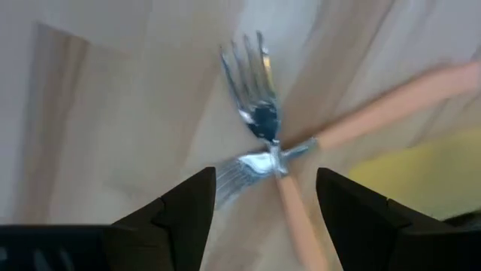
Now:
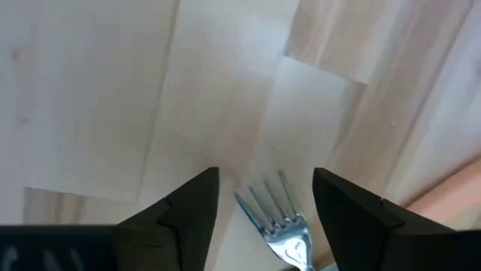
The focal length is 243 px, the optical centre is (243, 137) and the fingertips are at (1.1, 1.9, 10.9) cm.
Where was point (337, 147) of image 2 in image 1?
[313, 31]
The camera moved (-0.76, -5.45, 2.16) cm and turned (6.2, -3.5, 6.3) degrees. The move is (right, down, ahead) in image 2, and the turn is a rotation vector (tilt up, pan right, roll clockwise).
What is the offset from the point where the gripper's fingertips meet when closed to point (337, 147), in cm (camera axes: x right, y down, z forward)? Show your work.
Match in image 1: (313, 31)
Lens distortion: small
With the camera's turn undone = (313, 31) rotated by (-6.2, 3.5, -6.3) degrees = (316, 52)
Parallax in y = 52 - 147 = -95 px
Pixels from centre = 52 - 137 = -85 px
Depth = (focal length * move down - pixels from centre * move ahead) / parallax = (243 * (-5.45) - (-85) * 2.16) / (-95) = (-1324.35 - (-183.6)) / (-95) = -1140.75 / (-95) = 12.0 cm
Right of the camera = (x - centre x) * depth / focal length = (337 - 243) * 12.0 / 243 = 4.6 cm
Down from the camera = (y - centre y) * depth / focal length = (147 - 137) * 12.0 / 243 = 0.5 cm
Offset = (right, down, depth) - fingertips = (4.6, 0.5, 12.0) - (1.1, 1.9, 10.9) = (3.5, -1.4, 1.1) cm
Would closing now pinch that exact spot? maybe
